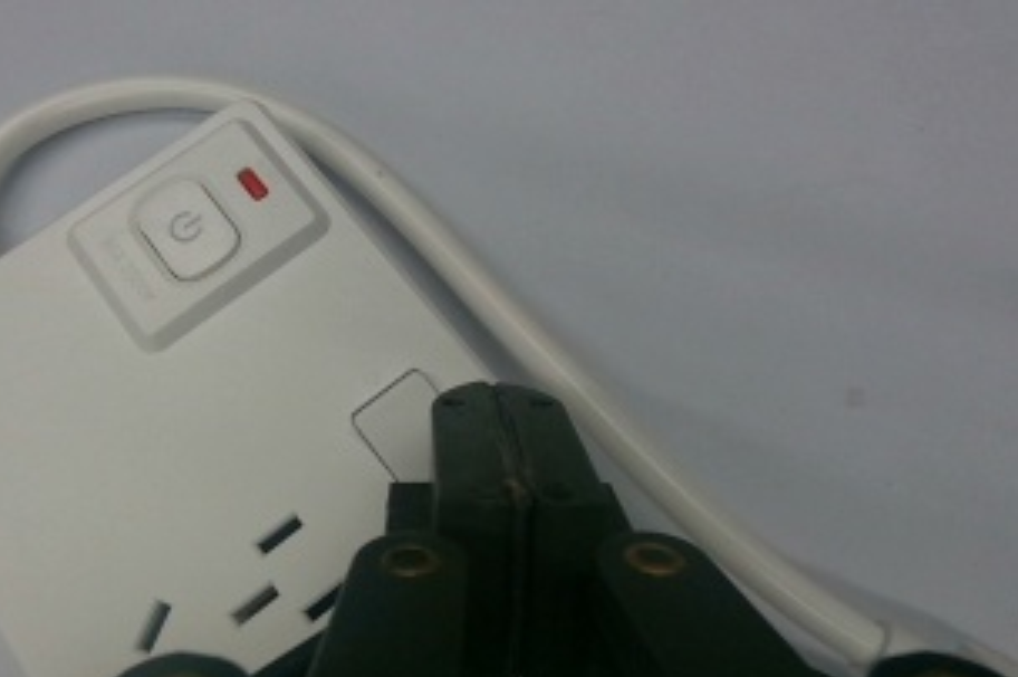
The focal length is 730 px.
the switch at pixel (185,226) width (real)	12 mm.
